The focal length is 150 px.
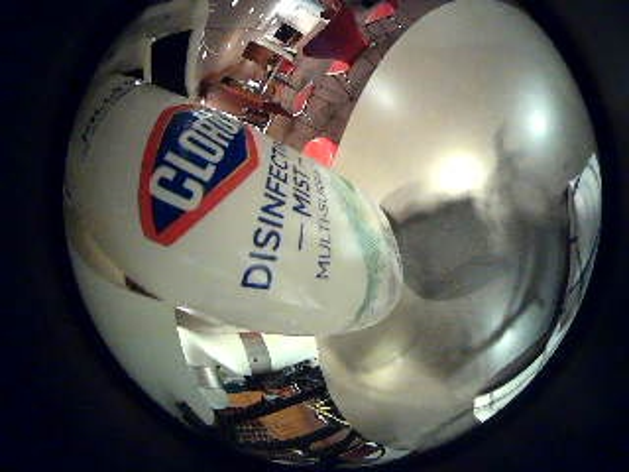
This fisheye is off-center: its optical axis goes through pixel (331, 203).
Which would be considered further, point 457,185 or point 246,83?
point 246,83

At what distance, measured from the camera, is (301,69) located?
305.8 cm

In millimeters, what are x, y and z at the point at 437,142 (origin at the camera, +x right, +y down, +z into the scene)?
(98, -53, 119)

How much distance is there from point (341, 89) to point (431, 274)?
2101 mm

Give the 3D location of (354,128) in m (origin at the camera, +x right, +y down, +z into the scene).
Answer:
(0.030, -0.102, 0.206)

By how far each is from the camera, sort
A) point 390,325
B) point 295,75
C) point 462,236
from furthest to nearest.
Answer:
point 295,75, point 390,325, point 462,236

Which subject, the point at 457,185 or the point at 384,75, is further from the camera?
the point at 384,75

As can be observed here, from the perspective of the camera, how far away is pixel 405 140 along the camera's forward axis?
0.475 ft

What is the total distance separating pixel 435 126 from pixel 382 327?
213 millimetres

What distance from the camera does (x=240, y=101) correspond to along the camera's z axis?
11.824 ft

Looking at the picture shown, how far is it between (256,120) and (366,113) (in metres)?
4.977

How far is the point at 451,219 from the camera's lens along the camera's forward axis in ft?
0.331

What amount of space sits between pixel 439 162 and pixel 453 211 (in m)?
0.046

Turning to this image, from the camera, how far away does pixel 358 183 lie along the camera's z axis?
0.599 feet

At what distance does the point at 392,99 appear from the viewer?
0.165m

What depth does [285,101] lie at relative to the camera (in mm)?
3109

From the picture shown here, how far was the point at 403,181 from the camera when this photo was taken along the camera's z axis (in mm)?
140

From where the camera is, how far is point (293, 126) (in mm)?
2417

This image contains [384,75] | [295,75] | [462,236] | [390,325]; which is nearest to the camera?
[462,236]

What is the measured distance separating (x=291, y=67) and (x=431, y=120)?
433.2 centimetres

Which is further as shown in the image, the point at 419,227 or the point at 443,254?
the point at 419,227

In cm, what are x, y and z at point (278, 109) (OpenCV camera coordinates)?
(-50.6, -79.9, 116.2)

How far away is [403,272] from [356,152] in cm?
15.4
